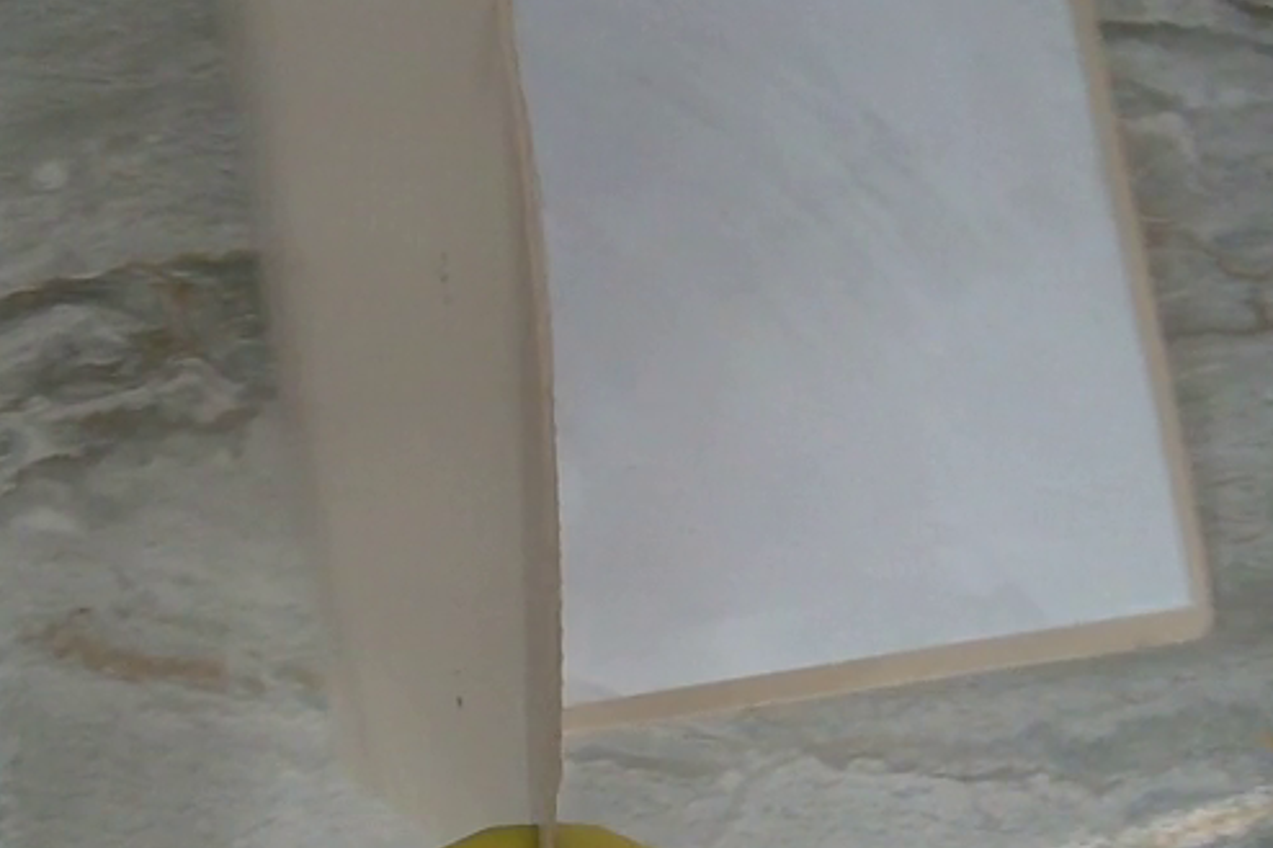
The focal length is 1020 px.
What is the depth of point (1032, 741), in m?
0.283
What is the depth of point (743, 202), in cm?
29.8
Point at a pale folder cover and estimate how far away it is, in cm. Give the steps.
Position in the image: (789, 145)
Opposite edges: (286, 366), (1134, 233)
Apparent size = sqrt((1134 - 286)^2 + (366 - 233)^2) = 858 px
True size: about 25.2 cm
Depth = focal length * true size / apparent size = 1020 * 25.2 / 858 = 30.0 cm
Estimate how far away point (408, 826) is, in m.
0.309
